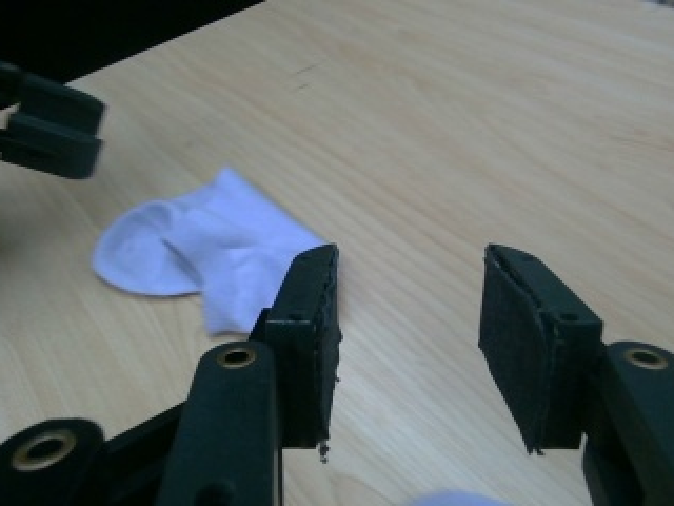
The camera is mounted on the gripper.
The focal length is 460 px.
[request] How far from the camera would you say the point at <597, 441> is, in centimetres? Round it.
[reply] 7 cm
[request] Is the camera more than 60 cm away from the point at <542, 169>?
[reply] nope
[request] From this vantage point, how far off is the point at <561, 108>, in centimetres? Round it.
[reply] 30 cm
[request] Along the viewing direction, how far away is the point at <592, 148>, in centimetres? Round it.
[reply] 27 cm
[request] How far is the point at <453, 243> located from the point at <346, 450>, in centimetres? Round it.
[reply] 12 cm
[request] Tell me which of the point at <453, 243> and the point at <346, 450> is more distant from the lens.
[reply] the point at <453, 243>
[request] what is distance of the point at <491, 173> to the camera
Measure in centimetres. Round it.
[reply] 27 cm
